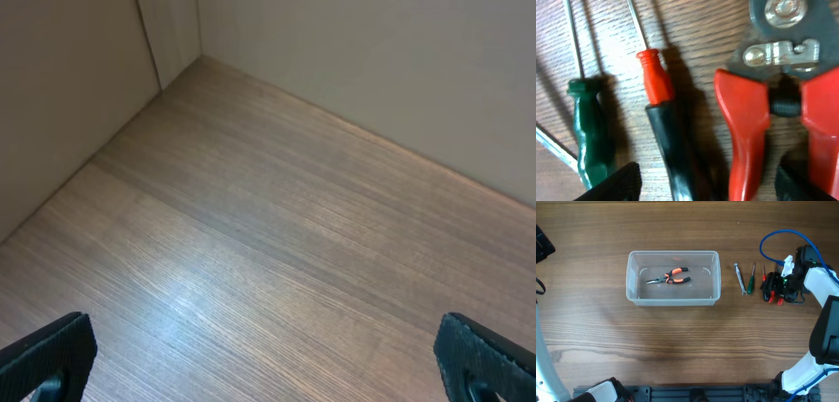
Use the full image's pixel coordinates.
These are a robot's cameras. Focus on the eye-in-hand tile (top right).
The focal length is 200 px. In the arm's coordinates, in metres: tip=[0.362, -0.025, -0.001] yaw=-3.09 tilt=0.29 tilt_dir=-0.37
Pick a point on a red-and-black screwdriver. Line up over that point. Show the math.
Red-and-black screwdriver: at (668, 118)
Where the gripper would land: (707, 172)
Offset right in the picture ≈ -0.016 m
Offset up in the picture ≈ 0.028 m
Picture right, in the arm's axes = (cos(yaw), sin(yaw)) = (cos(-3.09), sin(-3.09)) = (-0.999, -0.052)
Picture up, in the arm's axes = (-sin(yaw), cos(yaw)) = (0.052, -0.999)
Move = offset right × picture right + offset up × picture up = -0.016 × (-0.999, -0.052) + 0.028 × (0.052, -0.999) = (0.017, -0.027) m
Target = tip + move = (0.362, -0.025) + (0.017, -0.027) = (0.379, -0.052) m
Distance to move = √(0.017² + (-0.027)²) = 0.032 m
Lined up before moving (within 0.02 m)? 0.032 ≥ 0.02, so no
